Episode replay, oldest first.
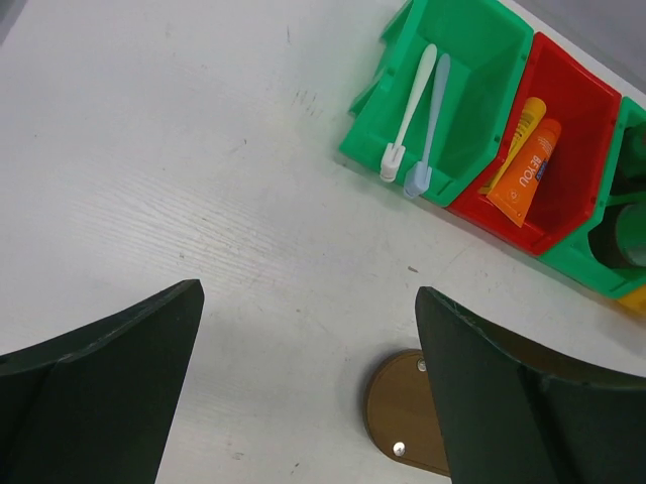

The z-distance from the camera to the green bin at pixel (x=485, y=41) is 39 centimeters.
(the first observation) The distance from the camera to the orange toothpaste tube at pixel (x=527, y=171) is 39 centimeters.
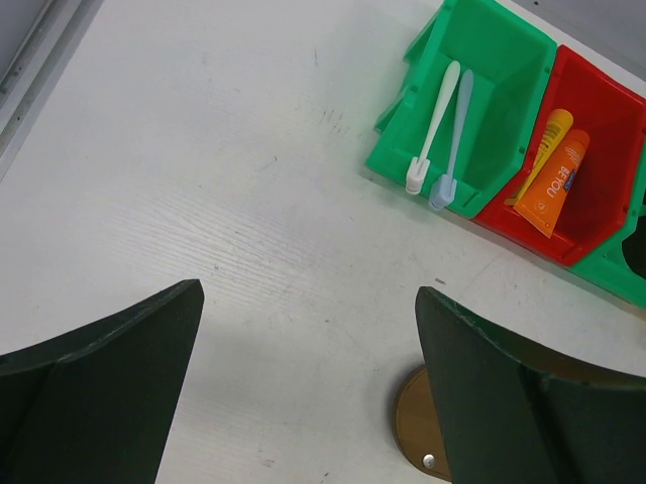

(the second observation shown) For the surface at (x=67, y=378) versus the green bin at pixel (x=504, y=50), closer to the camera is the surface at (x=67, y=378).
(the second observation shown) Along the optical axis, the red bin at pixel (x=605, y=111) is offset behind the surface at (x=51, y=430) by 34 centimeters.
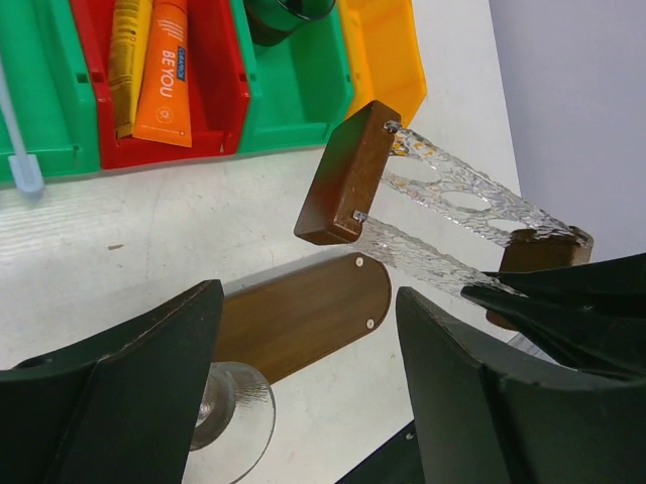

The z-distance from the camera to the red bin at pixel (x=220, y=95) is 36 centimeters.
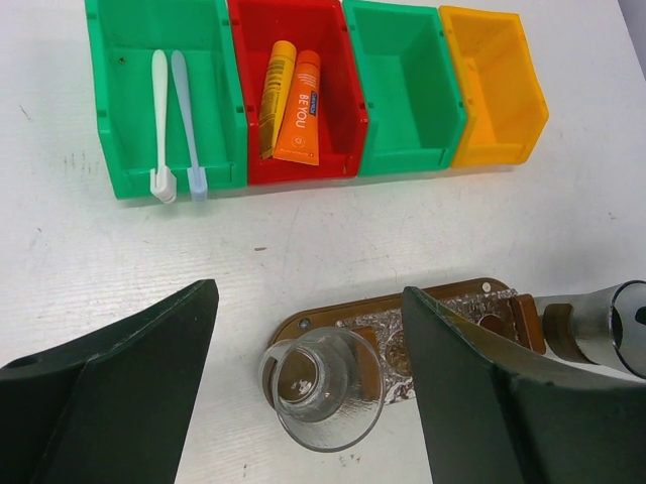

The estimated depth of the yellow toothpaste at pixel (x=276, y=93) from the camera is 42 centimeters.
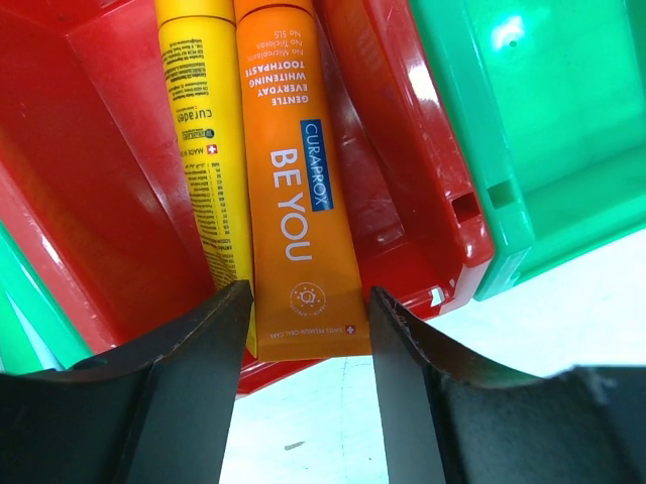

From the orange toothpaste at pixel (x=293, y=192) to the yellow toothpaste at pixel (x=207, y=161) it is 3 centimeters.
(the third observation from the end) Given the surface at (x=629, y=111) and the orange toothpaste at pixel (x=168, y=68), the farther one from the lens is the surface at (x=629, y=111).
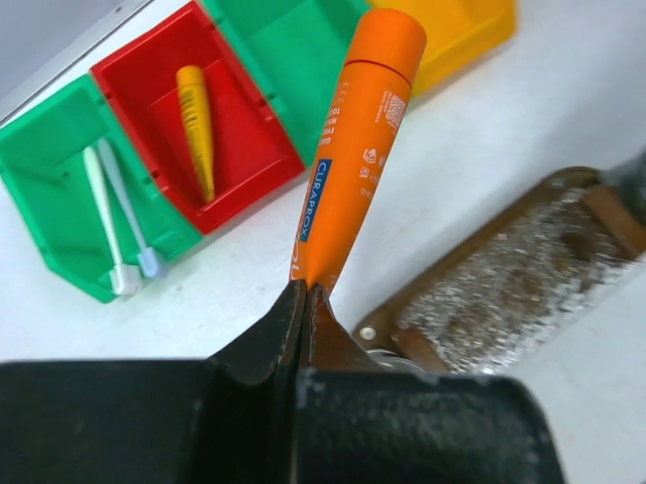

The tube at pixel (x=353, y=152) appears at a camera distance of 15 centimeters.
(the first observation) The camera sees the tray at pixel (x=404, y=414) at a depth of 35 centimeters.
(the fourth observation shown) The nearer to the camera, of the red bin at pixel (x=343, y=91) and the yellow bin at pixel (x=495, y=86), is the red bin.
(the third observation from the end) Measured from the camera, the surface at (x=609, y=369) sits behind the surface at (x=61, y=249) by 14 centimeters.
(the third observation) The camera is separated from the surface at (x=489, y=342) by 9 centimeters.
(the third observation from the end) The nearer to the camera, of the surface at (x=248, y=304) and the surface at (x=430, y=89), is the surface at (x=248, y=304).
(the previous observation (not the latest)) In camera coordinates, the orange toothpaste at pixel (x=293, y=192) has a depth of 14 centimeters.
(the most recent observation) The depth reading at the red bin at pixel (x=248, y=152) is 41 centimeters.
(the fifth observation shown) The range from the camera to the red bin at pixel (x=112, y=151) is 16 centimeters.
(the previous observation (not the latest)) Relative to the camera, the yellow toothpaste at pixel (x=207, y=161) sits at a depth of 14 centimeters.
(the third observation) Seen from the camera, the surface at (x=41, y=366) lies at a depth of 7 centimeters.
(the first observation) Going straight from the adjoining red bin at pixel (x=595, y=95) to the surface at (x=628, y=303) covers 23 centimeters.
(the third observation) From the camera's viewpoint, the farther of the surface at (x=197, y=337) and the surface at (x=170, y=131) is the surface at (x=170, y=131).
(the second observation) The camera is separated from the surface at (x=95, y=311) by 32 centimeters.
